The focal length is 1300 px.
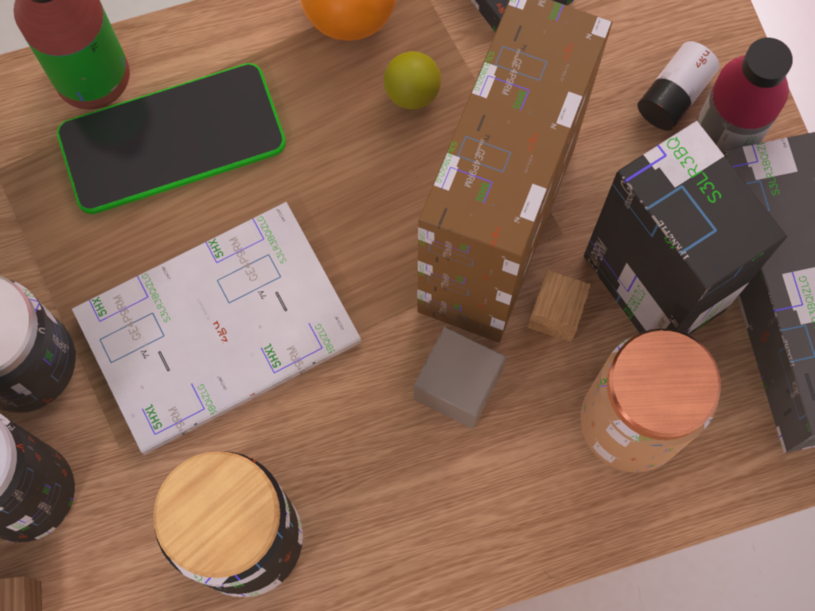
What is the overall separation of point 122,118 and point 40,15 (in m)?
0.122

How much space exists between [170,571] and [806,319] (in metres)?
0.465

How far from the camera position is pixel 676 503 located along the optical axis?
906 mm

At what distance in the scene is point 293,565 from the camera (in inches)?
34.57

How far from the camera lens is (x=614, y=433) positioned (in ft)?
2.712

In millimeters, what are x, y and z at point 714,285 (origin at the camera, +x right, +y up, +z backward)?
(184, 12, -778)

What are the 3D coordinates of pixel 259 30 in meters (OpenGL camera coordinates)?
(-0.115, 0.213, -1.010)

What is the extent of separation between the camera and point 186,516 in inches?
29.91

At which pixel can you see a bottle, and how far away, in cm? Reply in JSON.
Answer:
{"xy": [747, 95], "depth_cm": 86.5}

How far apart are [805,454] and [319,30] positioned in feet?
1.550

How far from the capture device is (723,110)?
888 millimetres

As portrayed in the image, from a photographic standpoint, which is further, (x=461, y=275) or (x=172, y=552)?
(x=461, y=275)

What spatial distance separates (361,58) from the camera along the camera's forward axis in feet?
3.286

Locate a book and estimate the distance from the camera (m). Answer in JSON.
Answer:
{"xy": [216, 327], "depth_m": 0.932}

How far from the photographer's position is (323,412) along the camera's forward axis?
92.5 cm

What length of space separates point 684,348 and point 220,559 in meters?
0.309

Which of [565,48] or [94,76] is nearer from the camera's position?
[565,48]

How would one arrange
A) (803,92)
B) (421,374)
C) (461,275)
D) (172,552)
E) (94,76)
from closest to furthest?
(172,552)
(461,275)
(421,374)
(94,76)
(803,92)

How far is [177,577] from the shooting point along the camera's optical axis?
89.4 cm
